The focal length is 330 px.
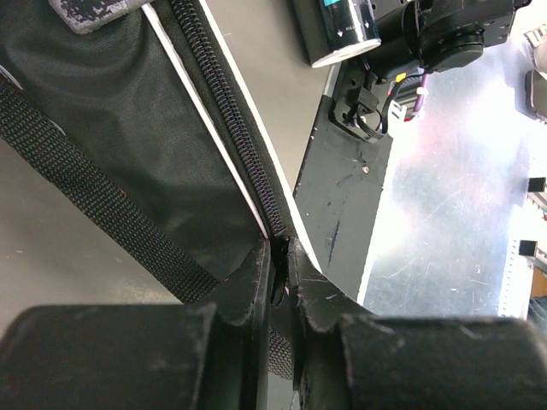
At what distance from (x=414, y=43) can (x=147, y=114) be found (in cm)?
28.1

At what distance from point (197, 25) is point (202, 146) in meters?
0.045

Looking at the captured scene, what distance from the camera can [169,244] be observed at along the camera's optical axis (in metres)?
0.153

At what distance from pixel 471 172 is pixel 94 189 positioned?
534 millimetres

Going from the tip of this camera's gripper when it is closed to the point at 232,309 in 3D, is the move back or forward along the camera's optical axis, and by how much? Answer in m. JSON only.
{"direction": "back", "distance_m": 0.074}

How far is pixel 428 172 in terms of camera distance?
1.469 feet

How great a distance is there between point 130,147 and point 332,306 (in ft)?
0.422

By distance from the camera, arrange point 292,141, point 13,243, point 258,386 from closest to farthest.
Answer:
point 258,386 → point 13,243 → point 292,141

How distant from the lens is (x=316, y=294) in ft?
0.283

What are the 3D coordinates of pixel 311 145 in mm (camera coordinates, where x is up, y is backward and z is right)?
(60, -335, 34)

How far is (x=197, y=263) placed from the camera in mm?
157

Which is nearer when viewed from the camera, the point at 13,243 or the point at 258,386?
the point at 258,386

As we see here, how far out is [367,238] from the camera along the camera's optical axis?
1.233ft

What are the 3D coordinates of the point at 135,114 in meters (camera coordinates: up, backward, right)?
(0.037, -0.134, -0.057)

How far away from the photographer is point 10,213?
0.657ft

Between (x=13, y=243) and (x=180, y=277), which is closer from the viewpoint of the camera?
(x=180, y=277)

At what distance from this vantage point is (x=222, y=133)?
0.434 ft

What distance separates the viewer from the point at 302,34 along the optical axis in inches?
12.43

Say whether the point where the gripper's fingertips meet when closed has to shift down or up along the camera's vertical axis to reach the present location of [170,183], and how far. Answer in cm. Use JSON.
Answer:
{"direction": "up", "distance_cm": 2.9}

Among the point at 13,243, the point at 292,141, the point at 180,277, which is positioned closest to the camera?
the point at 180,277

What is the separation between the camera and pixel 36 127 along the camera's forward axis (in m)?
0.128

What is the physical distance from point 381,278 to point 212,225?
0.960ft

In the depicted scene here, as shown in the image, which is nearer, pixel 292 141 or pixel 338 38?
pixel 338 38

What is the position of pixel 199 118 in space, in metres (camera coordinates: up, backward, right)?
(0.035, -0.132, -0.031)

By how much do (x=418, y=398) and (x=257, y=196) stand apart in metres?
0.111

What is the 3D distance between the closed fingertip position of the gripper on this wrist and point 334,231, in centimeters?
20.8

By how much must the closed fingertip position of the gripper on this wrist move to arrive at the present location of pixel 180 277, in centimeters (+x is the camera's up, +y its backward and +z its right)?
(-1.4, -0.5, -4.6)
